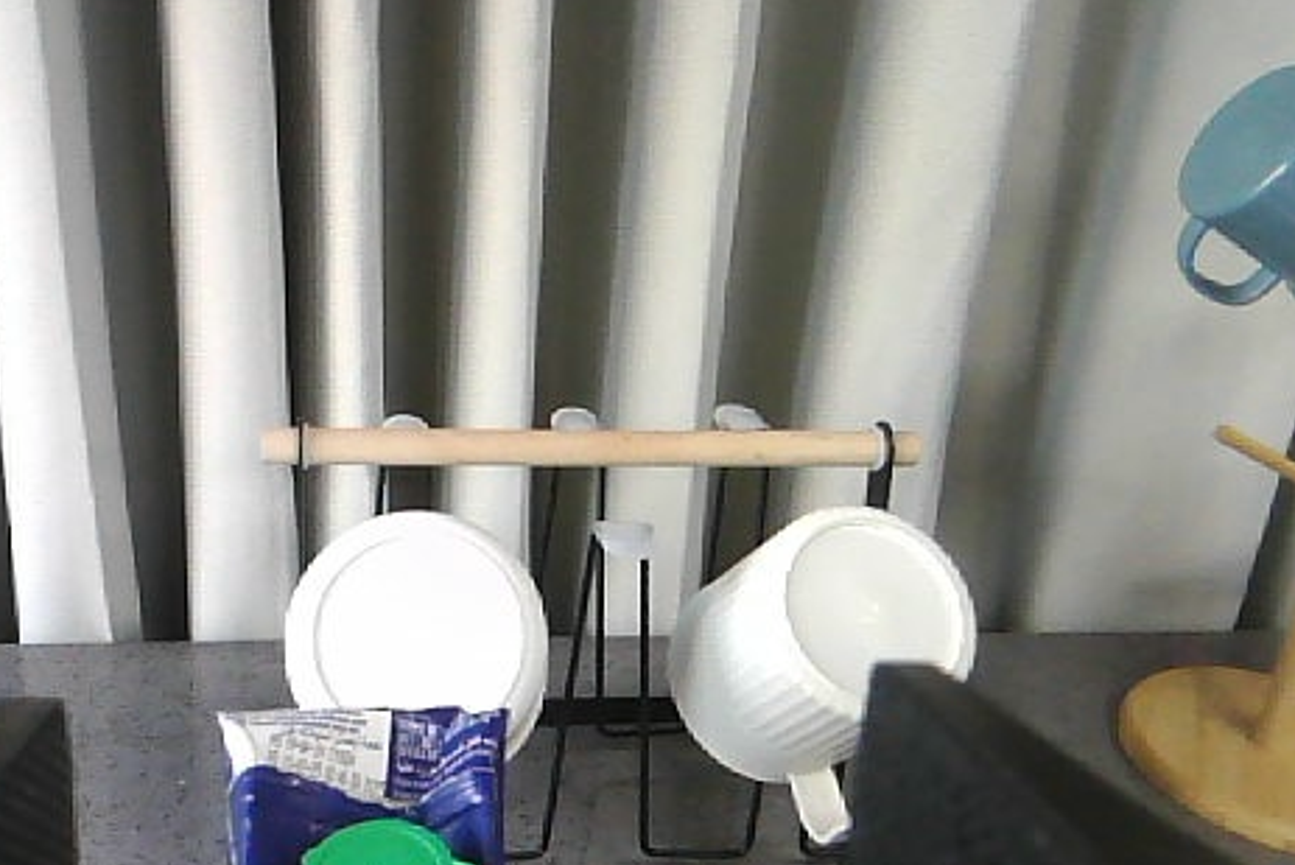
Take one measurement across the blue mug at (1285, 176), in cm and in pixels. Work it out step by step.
Physical size ≈ 7.9 cm
Edge pixels: (1285, 68), (1285, 278)
Size in the image = 278 - 68 = 210 px
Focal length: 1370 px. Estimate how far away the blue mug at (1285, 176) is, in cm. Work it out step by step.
Depth = focal length · physical size / size in the image = 1370 · 7.9 / 210 = 51.5 cm
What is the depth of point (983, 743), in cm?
9.2
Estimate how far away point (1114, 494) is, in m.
0.70
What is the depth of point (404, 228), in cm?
63.1
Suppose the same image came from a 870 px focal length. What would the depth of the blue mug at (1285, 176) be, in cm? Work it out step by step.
Depth = focal length · physical size / size in the image = 870 · 7.9 / 210 = 32.7 cm
